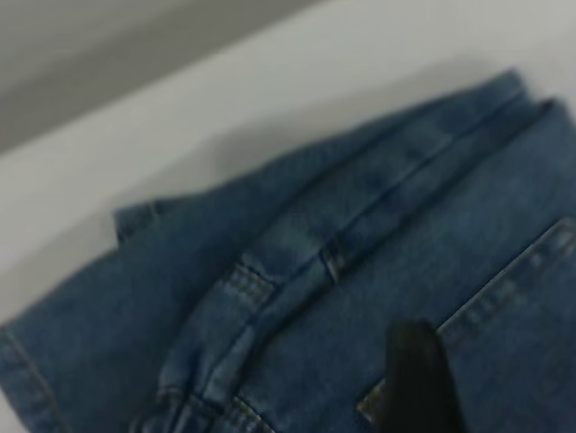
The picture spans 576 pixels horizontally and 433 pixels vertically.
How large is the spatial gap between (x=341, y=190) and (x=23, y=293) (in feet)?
0.511

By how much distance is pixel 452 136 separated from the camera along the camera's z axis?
0.349m

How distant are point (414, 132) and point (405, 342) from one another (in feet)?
0.800

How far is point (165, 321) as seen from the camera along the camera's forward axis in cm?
33.7

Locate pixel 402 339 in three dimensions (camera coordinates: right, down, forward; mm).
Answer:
(19, 20, 119)

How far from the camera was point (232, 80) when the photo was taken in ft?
1.173

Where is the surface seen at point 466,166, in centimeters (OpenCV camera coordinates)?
(8.5, -2.4, 34.5)

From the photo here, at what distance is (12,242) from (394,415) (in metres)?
0.293

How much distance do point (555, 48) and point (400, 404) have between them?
303 mm

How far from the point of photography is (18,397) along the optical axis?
33.5 cm

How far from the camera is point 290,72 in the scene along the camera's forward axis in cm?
35.7

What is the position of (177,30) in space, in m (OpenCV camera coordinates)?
(-0.054, -0.092, 0.362)

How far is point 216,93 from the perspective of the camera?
35.7 cm

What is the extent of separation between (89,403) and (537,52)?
26.7 cm

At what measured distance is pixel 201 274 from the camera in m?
0.342

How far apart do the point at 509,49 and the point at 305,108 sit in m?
0.104

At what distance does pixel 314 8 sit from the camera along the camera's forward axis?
0.361 m

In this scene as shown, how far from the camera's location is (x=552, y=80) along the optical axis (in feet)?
1.166
